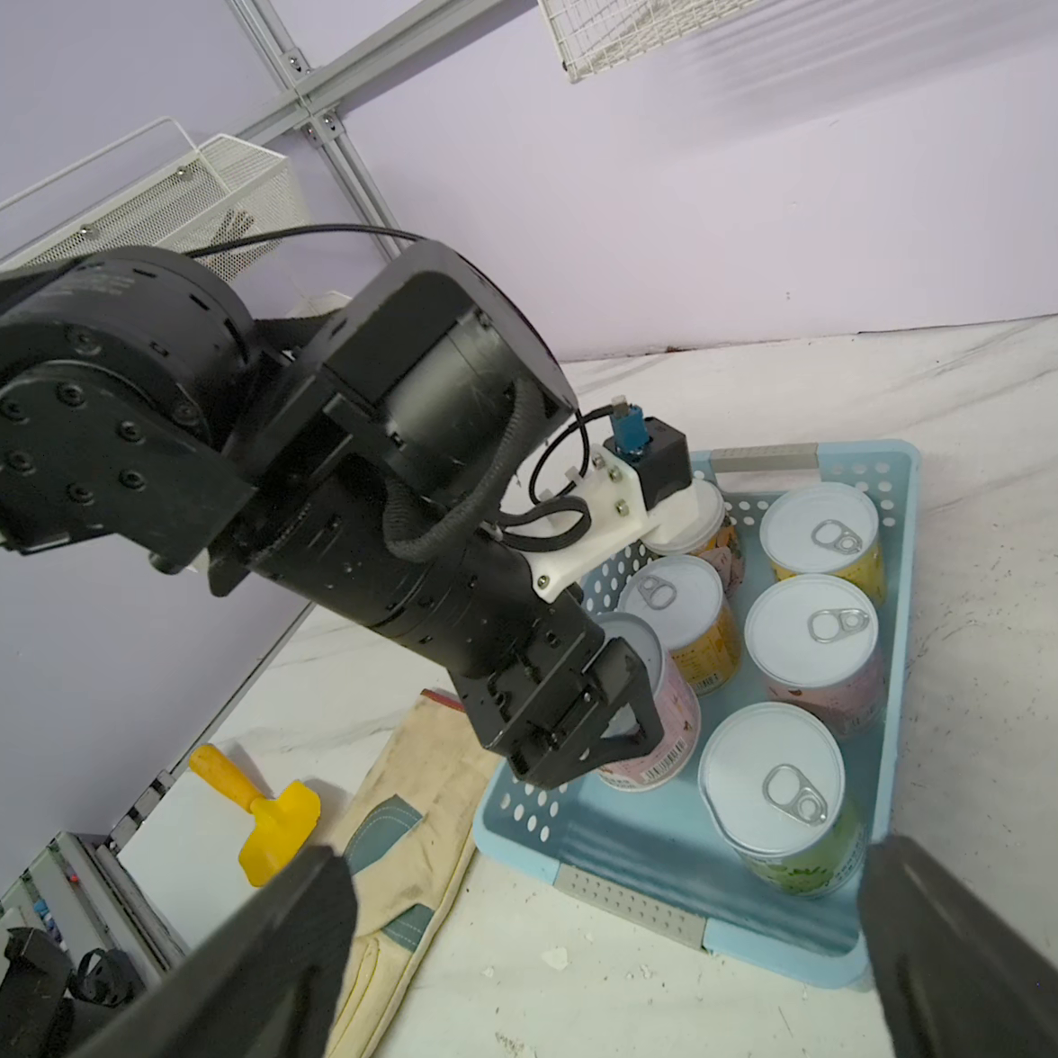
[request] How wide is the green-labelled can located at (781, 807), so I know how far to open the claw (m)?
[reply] Approximately 0.068m.
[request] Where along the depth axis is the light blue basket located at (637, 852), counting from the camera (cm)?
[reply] Its depth is about 37.7cm.
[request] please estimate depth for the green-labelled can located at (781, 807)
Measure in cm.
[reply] Approximately 30.1cm.
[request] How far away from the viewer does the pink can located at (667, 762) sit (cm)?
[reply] Maybe 33.6cm.
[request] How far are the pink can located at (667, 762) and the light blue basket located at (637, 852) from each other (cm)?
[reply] approx 8.1cm
